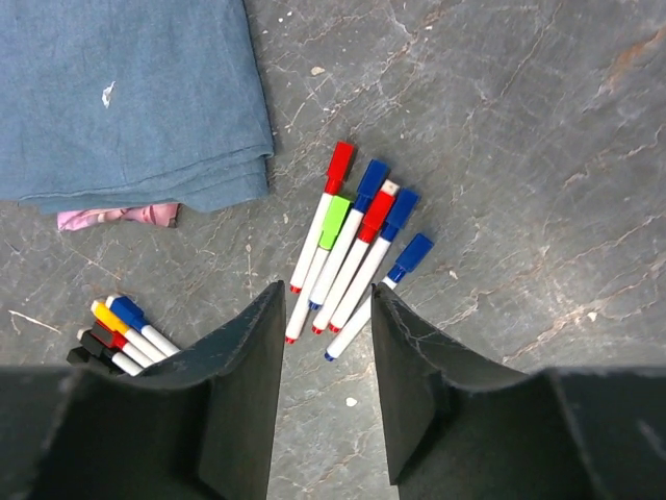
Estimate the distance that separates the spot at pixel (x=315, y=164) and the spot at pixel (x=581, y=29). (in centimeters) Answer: roughly 17 cm
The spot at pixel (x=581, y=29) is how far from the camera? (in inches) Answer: roughly 9 in
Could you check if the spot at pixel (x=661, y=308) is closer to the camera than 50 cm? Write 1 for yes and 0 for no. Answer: 1
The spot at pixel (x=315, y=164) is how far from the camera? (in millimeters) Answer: roughly 276 mm
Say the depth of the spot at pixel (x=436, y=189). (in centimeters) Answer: roughly 25 cm
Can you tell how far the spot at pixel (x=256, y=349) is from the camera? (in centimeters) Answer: roughly 9 cm
